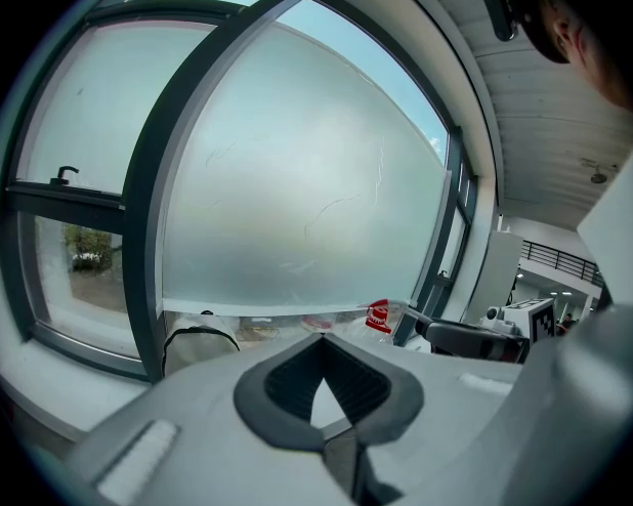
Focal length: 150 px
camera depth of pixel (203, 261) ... 0.448 meters
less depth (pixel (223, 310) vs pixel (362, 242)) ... Pixel (223, 310)
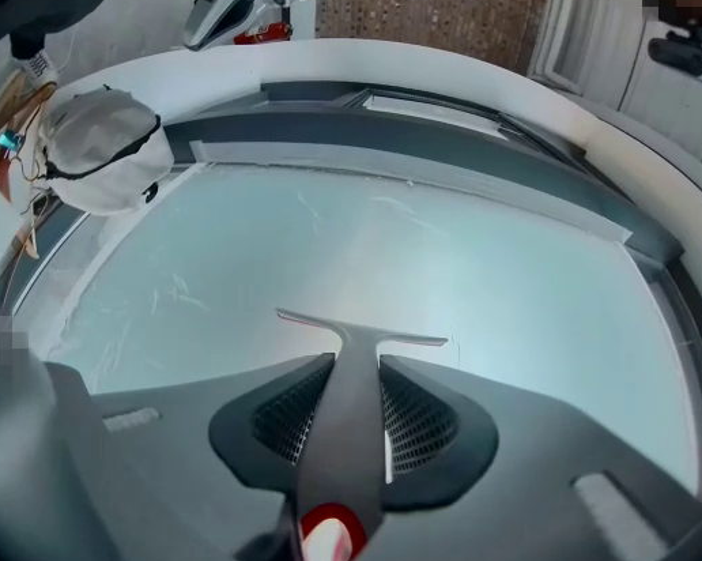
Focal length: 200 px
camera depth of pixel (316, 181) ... 0.371 meters
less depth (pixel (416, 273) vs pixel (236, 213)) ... Pixel (416, 273)
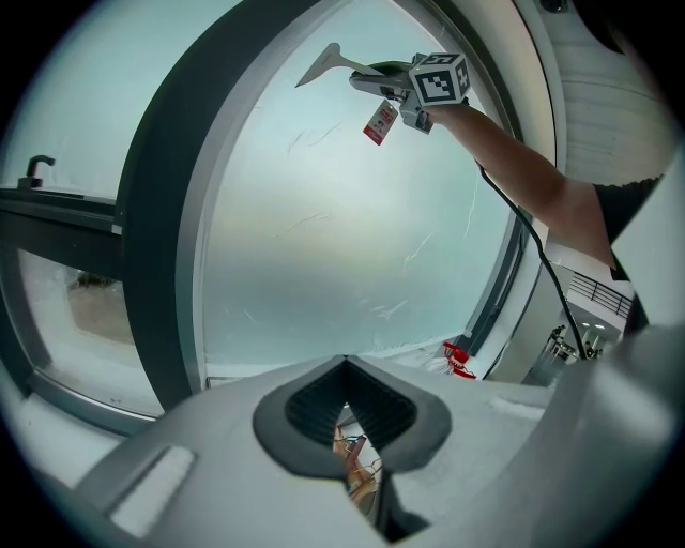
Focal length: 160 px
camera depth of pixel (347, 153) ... 0.273 meters
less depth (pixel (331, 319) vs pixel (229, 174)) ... Pixel (229, 174)
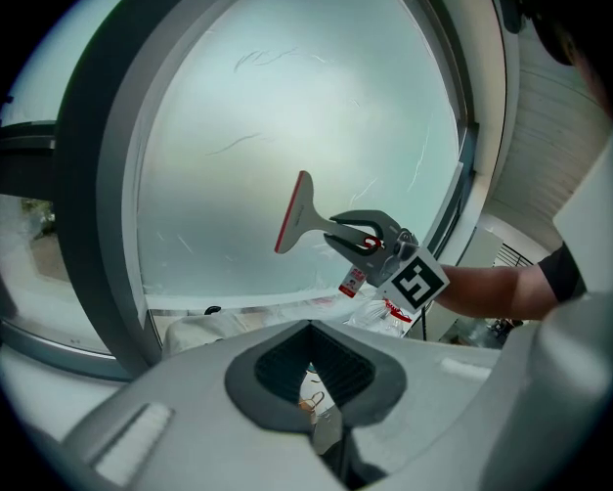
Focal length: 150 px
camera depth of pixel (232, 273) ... 0.321 meters
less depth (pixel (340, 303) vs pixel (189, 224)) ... Pixel (189, 224)
